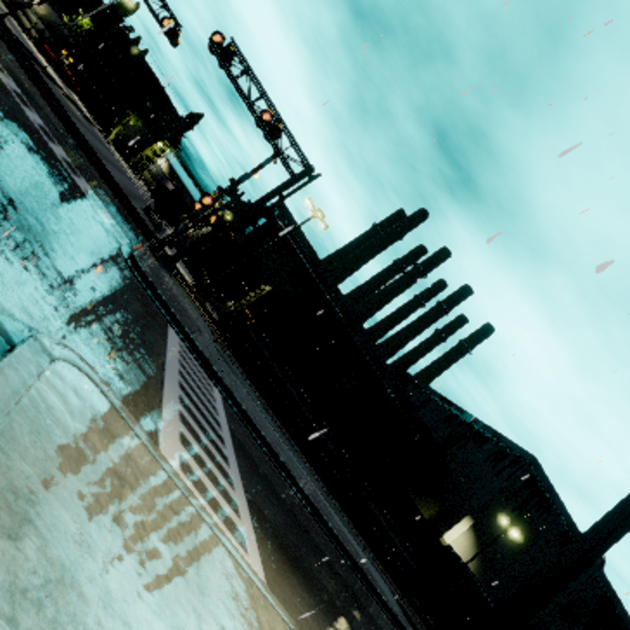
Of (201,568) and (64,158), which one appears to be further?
(64,158)

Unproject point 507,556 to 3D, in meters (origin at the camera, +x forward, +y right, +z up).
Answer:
(51.82, 17.52, -21.66)

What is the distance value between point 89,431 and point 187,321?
51.0 feet

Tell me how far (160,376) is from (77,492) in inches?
281

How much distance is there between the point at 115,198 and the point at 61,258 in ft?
60.5

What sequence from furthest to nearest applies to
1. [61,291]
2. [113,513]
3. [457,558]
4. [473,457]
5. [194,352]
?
[473,457], [457,558], [194,352], [61,291], [113,513]

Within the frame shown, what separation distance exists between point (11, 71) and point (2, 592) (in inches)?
953

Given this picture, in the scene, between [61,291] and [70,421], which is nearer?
[70,421]

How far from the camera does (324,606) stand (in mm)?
12181

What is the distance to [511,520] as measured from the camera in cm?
5141

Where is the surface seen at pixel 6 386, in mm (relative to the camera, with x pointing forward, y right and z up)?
(4364, -2388, -536)

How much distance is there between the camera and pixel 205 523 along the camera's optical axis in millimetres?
7033

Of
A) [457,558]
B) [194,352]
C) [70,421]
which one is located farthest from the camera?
[457,558]

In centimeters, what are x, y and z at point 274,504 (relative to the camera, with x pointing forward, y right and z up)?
(1448, -103, -474)

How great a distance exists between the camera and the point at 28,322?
21.5 ft

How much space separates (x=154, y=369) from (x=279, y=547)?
4.44 meters

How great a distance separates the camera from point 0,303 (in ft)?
20.1

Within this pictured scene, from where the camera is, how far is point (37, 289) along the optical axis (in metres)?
7.59

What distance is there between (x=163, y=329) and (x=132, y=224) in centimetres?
1330

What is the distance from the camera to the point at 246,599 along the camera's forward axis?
6.69 meters

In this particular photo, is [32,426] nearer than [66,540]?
No

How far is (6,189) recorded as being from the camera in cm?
940

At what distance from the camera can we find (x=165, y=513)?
5968 millimetres
